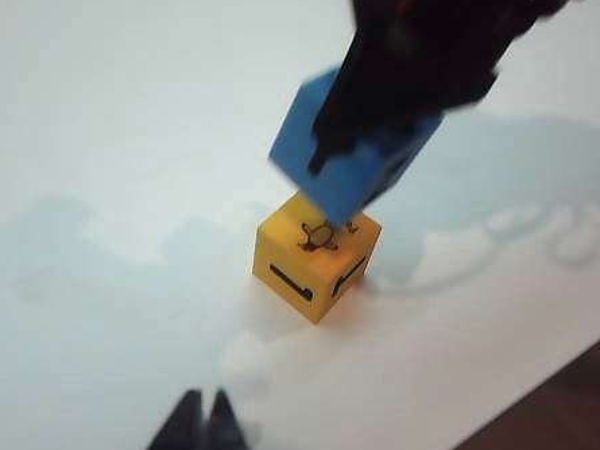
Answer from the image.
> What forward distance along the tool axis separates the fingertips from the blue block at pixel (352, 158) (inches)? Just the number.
6.7
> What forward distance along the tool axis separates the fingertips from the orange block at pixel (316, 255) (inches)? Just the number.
7.9
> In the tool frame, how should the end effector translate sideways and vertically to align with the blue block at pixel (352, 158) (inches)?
right: 1.8, down: 1.8
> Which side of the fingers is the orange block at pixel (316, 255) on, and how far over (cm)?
right: 3.4
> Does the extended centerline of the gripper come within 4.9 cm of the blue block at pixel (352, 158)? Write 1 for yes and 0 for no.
0
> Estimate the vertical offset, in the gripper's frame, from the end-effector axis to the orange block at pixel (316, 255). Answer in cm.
down: 12.0
